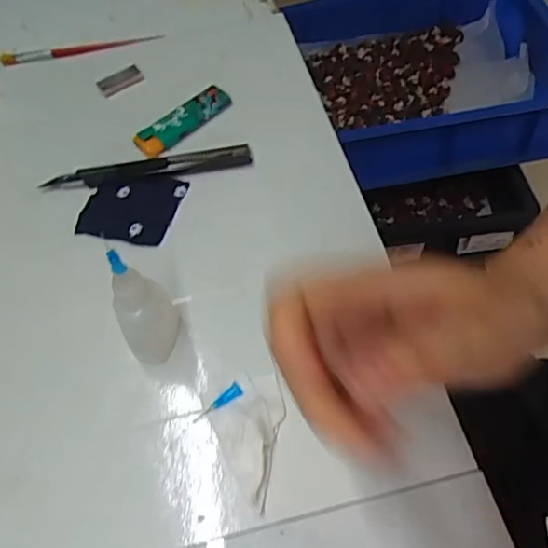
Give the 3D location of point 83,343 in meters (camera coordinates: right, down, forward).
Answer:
(-0.112, 0.041, 0.319)

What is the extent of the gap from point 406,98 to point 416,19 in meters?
0.23

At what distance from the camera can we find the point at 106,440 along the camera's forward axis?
0.975 feet

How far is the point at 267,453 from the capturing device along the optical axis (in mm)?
272

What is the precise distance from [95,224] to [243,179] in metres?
0.10

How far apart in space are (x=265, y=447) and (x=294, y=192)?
0.595ft

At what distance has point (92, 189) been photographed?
0.37 metres

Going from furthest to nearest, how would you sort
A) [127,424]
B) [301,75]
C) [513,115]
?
[513,115] > [301,75] > [127,424]

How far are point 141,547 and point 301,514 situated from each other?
0.258 feet

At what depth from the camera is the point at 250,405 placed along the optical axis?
0.928 feet

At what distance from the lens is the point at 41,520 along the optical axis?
10.72 inches

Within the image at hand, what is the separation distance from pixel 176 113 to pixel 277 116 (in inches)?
2.96

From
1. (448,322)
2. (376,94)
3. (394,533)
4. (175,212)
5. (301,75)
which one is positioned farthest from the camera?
(376,94)

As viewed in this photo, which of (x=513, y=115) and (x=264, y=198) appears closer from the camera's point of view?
(x=264, y=198)

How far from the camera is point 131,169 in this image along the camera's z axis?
0.38 m

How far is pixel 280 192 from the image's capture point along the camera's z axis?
1.234ft

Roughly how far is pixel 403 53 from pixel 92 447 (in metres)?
1.01

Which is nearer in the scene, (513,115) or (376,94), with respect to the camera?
(513,115)

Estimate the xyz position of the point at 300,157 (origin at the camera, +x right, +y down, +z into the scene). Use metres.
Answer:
(0.019, -0.083, 0.389)

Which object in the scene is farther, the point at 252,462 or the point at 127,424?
the point at 127,424

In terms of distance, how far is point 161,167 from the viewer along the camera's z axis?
0.38m

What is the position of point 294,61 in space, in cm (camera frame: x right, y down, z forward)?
(1.7, -17.4, 44.5)

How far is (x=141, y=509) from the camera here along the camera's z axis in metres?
0.27
